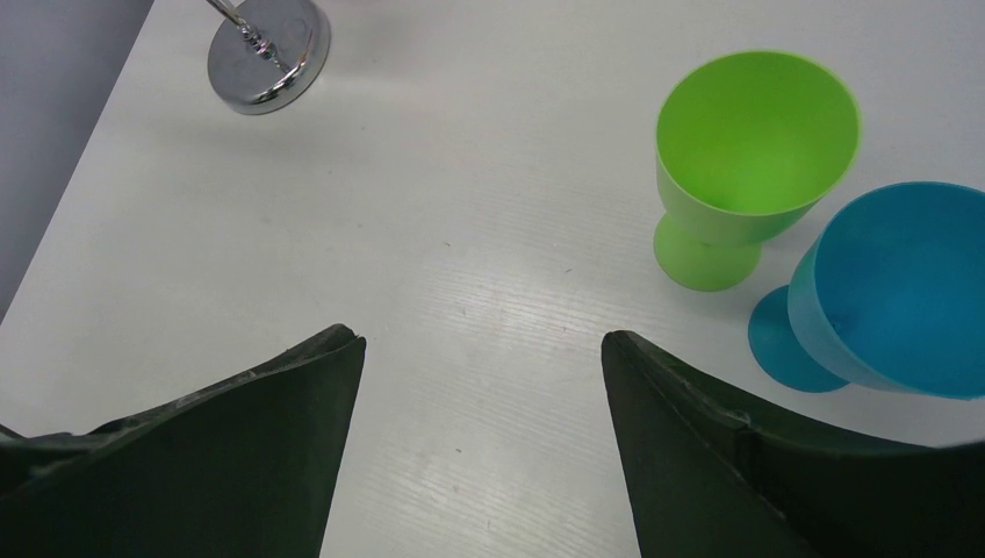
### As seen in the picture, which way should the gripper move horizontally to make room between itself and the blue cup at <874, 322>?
left

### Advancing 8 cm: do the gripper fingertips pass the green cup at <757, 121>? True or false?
false

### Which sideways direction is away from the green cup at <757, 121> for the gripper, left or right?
left

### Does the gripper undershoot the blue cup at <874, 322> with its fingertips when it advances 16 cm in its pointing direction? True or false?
false

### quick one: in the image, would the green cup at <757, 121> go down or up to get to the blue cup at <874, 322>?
down

